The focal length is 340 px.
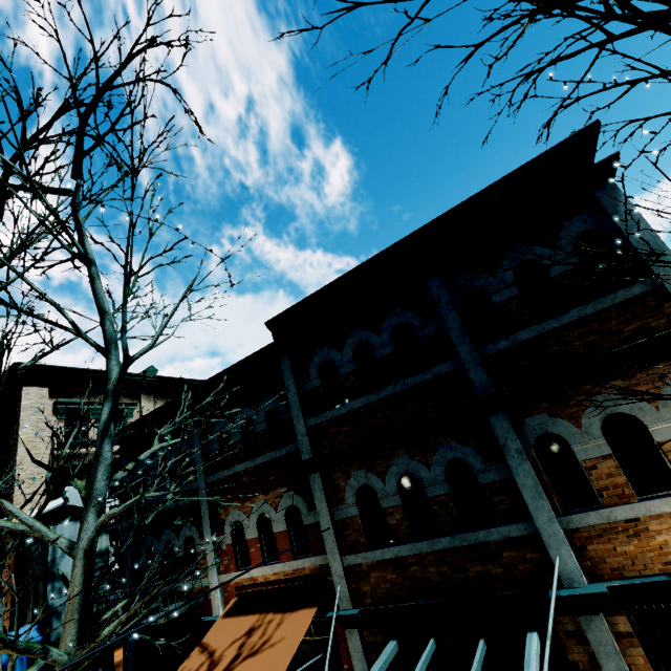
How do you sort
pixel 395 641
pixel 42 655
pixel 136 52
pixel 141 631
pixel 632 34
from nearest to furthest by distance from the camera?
1. pixel 632 34
2. pixel 42 655
3. pixel 395 641
4. pixel 136 52
5. pixel 141 631

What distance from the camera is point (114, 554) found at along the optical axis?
2602 centimetres

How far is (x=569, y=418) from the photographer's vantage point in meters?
5.24

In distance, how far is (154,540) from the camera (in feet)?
34.8

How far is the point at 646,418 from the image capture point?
4773mm

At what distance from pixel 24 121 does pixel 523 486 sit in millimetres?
11343

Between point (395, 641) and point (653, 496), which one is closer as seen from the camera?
point (653, 496)

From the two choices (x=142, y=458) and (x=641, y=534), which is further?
(x=142, y=458)

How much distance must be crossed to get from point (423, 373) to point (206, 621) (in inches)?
330

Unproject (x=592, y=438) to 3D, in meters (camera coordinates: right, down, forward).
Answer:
(3.87, 1.55, 5.04)

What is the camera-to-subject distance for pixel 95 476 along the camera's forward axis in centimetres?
552

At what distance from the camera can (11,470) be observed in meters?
13.7

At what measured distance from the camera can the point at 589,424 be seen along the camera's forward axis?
5.09 m

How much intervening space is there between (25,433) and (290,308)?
1421 centimetres

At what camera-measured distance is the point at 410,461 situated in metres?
6.48

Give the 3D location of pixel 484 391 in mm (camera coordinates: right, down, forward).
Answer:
(2587, 971, 5809)

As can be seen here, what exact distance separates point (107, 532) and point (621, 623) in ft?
43.2

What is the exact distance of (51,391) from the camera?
51.8 ft

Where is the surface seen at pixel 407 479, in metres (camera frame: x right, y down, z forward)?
(1.42, 2.85, 6.63)

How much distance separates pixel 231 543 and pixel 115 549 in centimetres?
2610

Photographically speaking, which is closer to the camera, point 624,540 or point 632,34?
point 632,34

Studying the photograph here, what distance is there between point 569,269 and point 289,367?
19.5 ft

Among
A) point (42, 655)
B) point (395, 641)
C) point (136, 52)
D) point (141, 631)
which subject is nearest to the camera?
point (42, 655)
